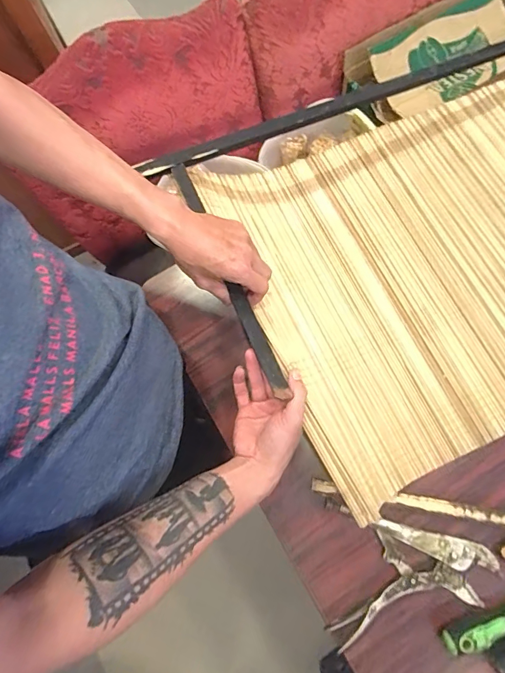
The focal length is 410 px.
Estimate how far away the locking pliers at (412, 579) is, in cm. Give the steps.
Edges: (379, 516), (343, 653)
True size across the line of sight ≈ 17.6 cm
Apparent size = √((379 - 343)² + (653 - 516)²) = 142 px
Depth = focal length · true size / apparent size = 410 · 17.6 / 142 = 50.8 cm
